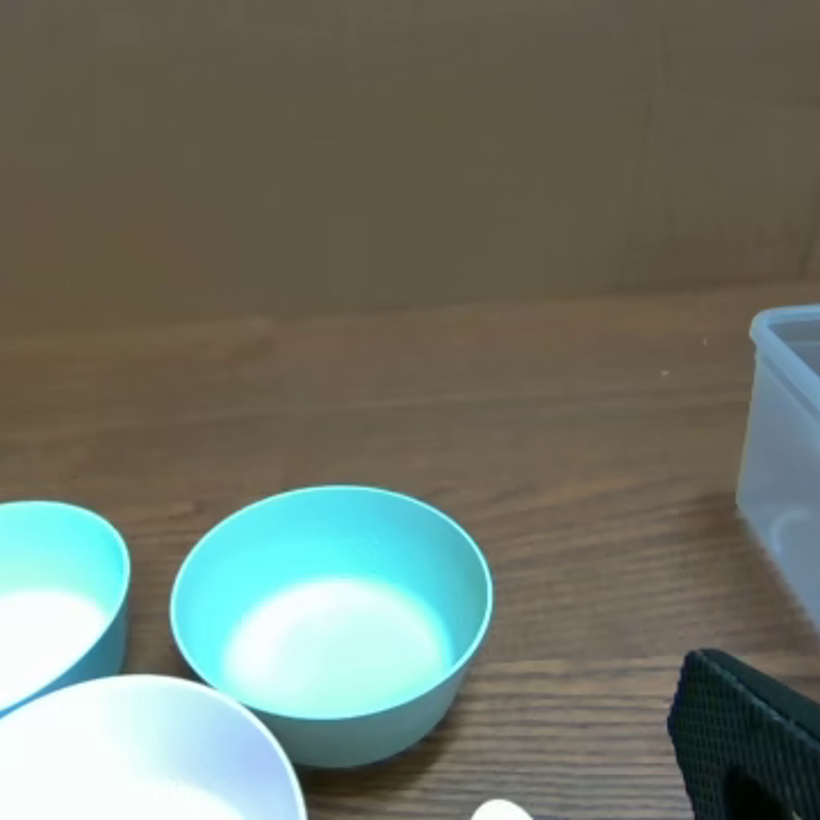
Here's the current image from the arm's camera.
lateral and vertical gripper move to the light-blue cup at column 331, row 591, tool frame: 0.6 cm to the right / 14.6 cm down
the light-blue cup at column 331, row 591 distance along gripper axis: 19.2 cm
